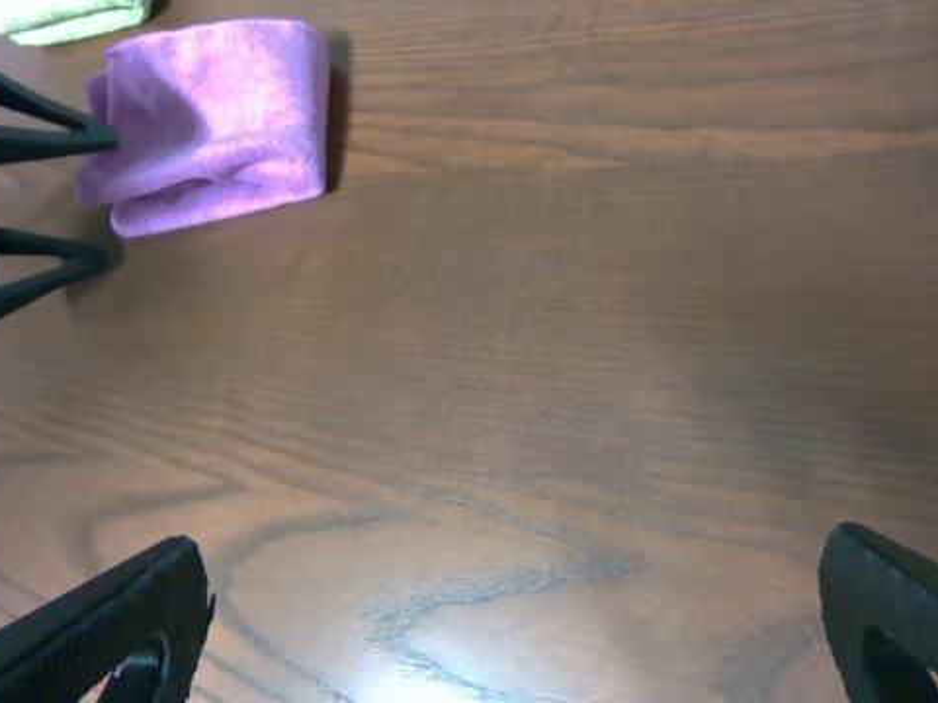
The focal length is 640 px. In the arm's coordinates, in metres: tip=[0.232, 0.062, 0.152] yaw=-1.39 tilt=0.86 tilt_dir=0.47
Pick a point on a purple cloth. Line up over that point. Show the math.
Purple cloth: pixel (212, 90)
Spot straight below the gripper: (633, 599)
Gap right in the picture ≈ -0.214 m
Gap up in the picture ≈ 0.269 m
Picture right, in the arm's axes = (cos(yaw), sin(yaw)) = (cos(-1.39), sin(-1.39)) = (0.180, -0.984)
Picture up, in the arm's axes = (-sin(yaw), cos(yaw)) = (0.984, 0.180)
Move = gap right * picture right + gap up * picture up = -0.214 * (0.180, -0.984) + 0.269 * (0.984, 0.180) = (0.226, 0.259) m
New position = tip + move = (0.232, 0.062) + (0.226, 0.259) = (0.458, 0.321) m
Distance to move = sqrt(0.226^2 + 0.259^2) = 0.344 m
Already lined up (within 0.02 m)? 0.344 >= 0.02, so no
